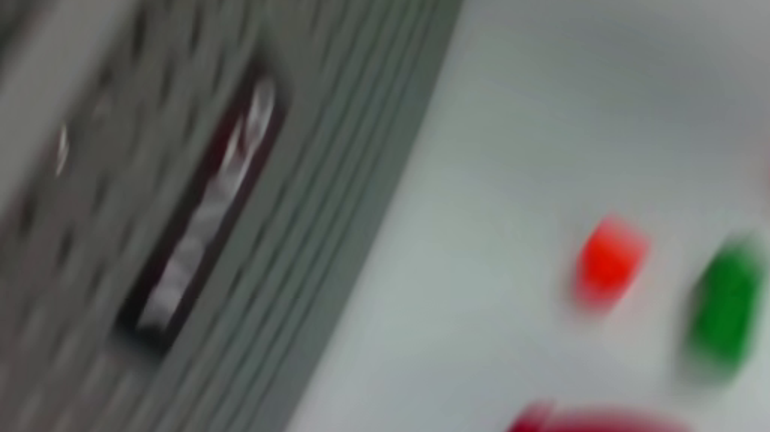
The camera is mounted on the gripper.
Question: Checking: how far is the green block at (x=728, y=293) from my camera right now?
Answer: 26.7 cm.

Question: Could you tell me the width of the green block at (x=728, y=293)?
Answer: 1.8 cm.

